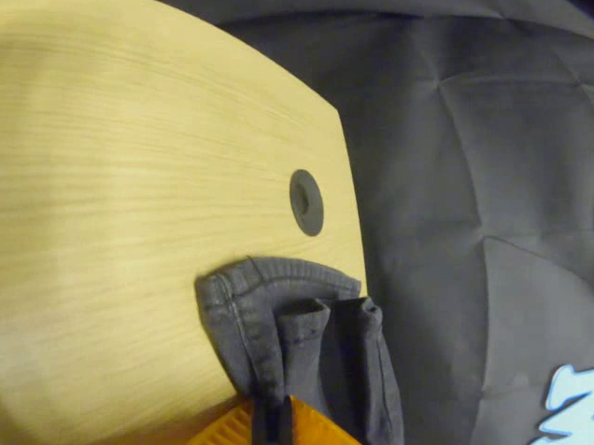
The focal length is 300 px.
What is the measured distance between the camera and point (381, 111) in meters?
0.647

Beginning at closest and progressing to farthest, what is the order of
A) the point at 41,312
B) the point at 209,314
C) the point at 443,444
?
1. the point at 41,312
2. the point at 209,314
3. the point at 443,444

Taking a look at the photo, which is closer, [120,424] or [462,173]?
[120,424]

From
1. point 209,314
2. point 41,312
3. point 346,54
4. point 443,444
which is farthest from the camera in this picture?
point 346,54

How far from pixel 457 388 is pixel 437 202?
435 millimetres

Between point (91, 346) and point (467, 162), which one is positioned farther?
point (467, 162)

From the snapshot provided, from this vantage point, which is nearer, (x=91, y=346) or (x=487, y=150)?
(x=91, y=346)

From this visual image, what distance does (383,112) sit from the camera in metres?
0.645

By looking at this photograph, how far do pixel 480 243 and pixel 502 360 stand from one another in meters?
0.275

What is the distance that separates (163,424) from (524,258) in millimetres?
624

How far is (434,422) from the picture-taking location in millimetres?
460

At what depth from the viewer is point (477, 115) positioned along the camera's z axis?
541mm

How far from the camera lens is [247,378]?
12.9 centimetres

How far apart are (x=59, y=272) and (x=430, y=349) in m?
0.612

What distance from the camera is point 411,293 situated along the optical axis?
1.779ft

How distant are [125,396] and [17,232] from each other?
0.076 metres

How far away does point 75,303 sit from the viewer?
0.240 feet

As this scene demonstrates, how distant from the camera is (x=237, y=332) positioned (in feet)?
0.420

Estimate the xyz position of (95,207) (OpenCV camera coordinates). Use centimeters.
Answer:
(-7.0, -0.8, 8.7)

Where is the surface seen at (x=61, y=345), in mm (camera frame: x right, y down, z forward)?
(-74, 41, 64)

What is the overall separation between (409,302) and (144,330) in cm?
54.3

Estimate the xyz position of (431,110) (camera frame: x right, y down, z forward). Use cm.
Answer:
(30.6, -30.0, 59.4)

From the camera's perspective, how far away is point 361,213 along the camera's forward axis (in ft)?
2.032
